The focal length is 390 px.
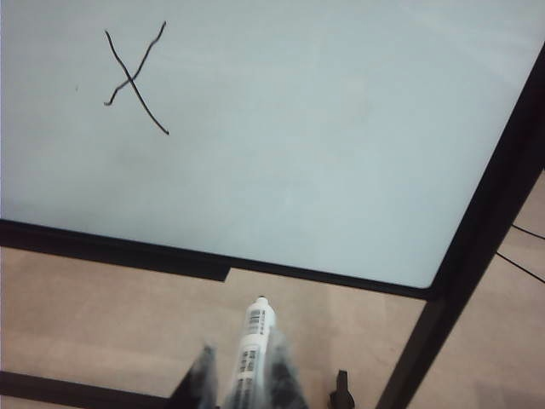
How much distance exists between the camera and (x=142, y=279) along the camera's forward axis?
131.5 cm

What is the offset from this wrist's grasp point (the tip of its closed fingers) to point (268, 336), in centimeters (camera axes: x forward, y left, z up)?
(1.5, -0.6, -0.1)

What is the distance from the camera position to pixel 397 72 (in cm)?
29.5

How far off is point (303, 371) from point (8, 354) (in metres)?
0.81

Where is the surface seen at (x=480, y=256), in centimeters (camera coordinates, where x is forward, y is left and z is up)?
(36.2, -18.9, -5.0)

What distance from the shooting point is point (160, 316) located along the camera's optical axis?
119.7cm

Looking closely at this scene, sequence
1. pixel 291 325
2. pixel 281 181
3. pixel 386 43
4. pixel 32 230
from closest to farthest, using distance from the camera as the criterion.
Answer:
pixel 386 43
pixel 281 181
pixel 32 230
pixel 291 325

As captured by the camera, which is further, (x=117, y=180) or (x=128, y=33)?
(x=117, y=180)

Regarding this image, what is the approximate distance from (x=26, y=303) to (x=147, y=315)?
37.2cm

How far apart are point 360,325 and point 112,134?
1.08 meters

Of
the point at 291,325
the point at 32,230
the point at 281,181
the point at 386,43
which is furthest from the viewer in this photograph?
the point at 291,325

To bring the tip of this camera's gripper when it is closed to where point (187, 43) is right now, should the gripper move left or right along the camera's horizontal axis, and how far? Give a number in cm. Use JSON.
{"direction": "left", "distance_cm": 6.1}

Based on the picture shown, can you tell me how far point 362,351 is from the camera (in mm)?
1165

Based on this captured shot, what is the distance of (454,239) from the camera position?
0.37m

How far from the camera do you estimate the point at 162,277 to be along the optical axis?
4.380ft

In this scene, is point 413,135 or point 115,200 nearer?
point 413,135

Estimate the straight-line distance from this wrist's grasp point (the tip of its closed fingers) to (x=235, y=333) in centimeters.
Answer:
114.1

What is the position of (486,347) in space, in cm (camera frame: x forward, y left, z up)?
(118.9, -64.0, -44.0)

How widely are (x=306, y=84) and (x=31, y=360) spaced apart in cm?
112.7

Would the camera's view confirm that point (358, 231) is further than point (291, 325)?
No

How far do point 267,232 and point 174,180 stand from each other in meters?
0.10

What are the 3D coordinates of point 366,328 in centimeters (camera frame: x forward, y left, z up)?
(123.4, -28.4, -39.8)

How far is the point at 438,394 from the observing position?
1.05 meters

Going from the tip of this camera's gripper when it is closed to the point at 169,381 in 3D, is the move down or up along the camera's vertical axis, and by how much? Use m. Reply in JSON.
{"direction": "down", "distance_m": 0.433}

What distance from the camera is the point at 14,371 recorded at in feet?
3.31

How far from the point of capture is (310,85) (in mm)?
308

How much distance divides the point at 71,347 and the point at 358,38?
1.15 metres
